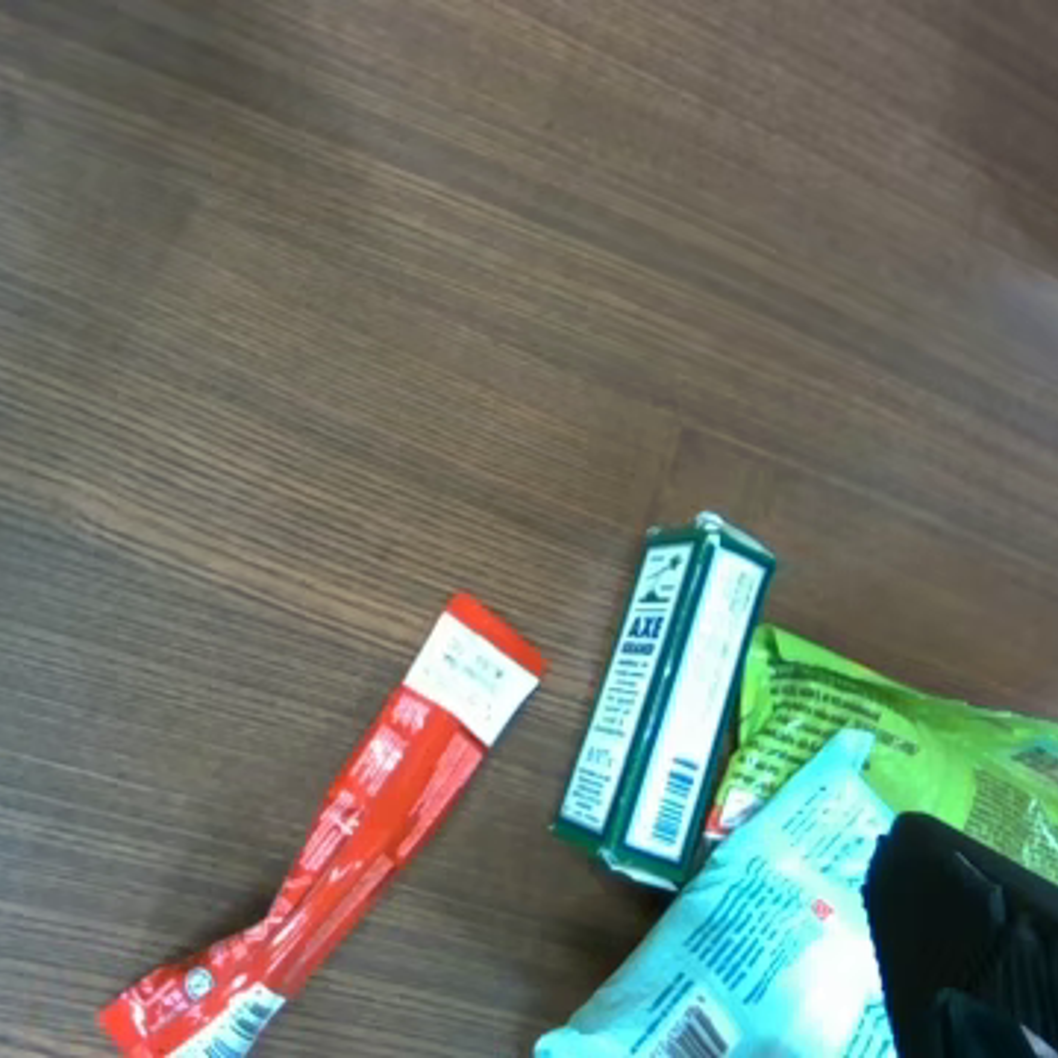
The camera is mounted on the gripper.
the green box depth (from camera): 24.9cm
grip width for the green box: 3.6cm
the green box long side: 9.8cm
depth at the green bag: 27.7cm
